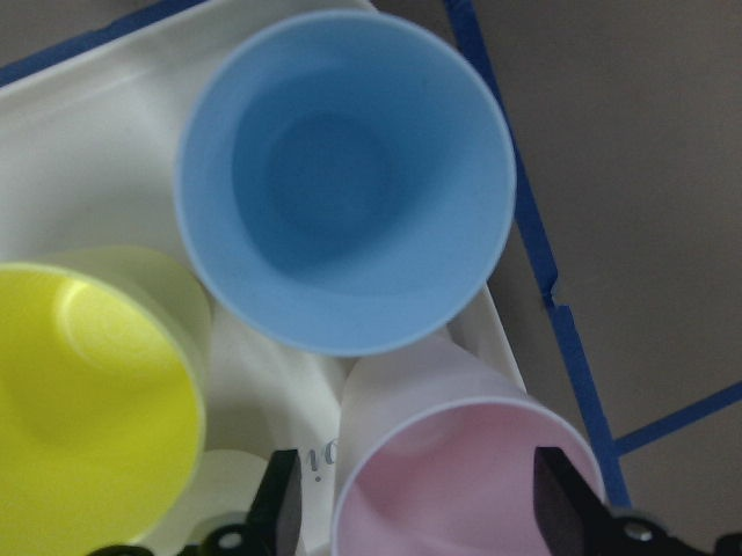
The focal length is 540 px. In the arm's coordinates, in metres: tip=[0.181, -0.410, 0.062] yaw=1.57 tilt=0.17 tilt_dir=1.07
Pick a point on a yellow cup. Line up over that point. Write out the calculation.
Yellow cup: pixel (80, 418)
Spot straight below the gripper: (382, 389)
Error right in the image ≈ -0.101 m
Error up in the image ≈ 0.015 m, ignoring height (the point only appears below the landing spot because of the viewpoint)
Image right, in the arm's axes = (cos(yaw), sin(yaw)) = (cos(1.57), sin(1.57)) = (0.001, 1.000)
Image up, in the arm's axes = (-sin(yaw), cos(yaw)) = (-1.000, 0.001)
Move = error right × image right + error up × image up = -0.101 × (0.001, 1.000) + 0.015 × (-1.000, 0.001) = (-0.015, -0.101) m
Target = tip + move = (0.181, -0.410) + (-0.015, -0.101) = (0.166, -0.511) m
Distance to move = √((-0.015)² + (-0.101)²) = 0.102 m
Already lined up (within 0.02 m)? 0.102 ≥ 0.02, so no
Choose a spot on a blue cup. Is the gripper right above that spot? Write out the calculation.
Blue cup: pixel (347, 173)
Spot straight below the gripper: (382, 389)
Error right in the image ≈ -0.013 m
Error up in the image ≈ 0.088 m
Image right, in the arm's axes = (cos(yaw), sin(yaw)) = (cos(1.57), sin(1.57)) = (0.001, 1.000)
Image up, in the arm's axes = (-sin(yaw), cos(yaw)) = (-1.000, 0.001)
Move = error right × image right + error up × image up = -0.013 × (0.001, 1.000) + 0.088 × (-1.000, 0.001) = (-0.088, -0.013) m
Target = tip + move = (0.181, -0.410) + (-0.088, -0.013) = (0.093, -0.423) m
Distance to move = √((-0.088)² + (-0.013)²) = 0.089 m
Lined up (within 0.02 m)? 0.089 ≥ 0.02, so no
